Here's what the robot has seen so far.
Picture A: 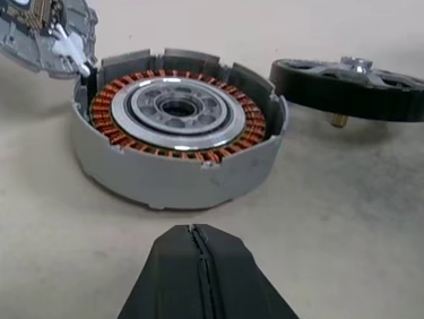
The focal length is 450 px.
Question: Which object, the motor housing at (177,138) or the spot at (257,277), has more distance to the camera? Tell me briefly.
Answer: The motor housing at (177,138), by depth.

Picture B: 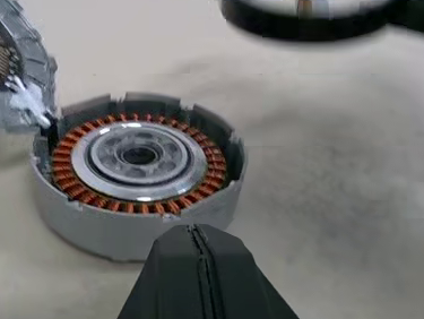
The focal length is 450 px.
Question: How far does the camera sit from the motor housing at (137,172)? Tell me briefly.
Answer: About 0.178m.

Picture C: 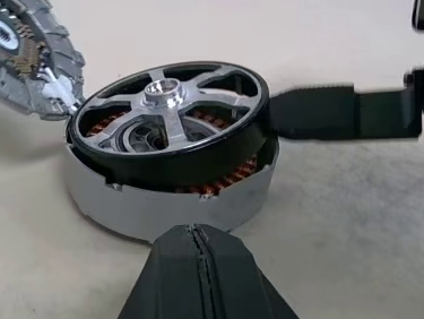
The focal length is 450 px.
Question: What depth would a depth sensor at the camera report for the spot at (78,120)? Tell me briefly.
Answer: 0.180m or so.

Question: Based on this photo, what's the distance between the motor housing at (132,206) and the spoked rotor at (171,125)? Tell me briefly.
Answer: Estimated: 0.035m.

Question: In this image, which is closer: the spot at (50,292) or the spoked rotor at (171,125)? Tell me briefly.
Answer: Going with the spot at (50,292).

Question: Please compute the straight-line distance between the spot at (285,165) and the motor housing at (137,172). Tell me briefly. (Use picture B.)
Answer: About 0.089m apart.

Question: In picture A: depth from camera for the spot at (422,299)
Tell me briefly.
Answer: About 0.161m.

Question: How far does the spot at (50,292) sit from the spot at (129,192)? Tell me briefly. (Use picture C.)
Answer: Straight line: 0.044m.

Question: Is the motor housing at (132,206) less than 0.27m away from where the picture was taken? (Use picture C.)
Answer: Yes

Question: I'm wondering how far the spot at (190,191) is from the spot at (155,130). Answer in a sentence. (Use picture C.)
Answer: My estimate is 0.032m.

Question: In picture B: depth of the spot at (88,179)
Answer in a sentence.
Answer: The spot at (88,179) sits about 0.170m away.

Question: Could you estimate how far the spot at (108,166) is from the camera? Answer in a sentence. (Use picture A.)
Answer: The spot at (108,166) sits about 0.165m away.

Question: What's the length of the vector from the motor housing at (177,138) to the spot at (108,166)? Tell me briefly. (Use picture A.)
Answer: Around 0.029m, point to point.

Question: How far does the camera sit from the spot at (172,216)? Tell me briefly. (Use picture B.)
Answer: Looks like 0.159m.

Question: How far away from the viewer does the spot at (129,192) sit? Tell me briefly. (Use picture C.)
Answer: Looks like 0.156m.

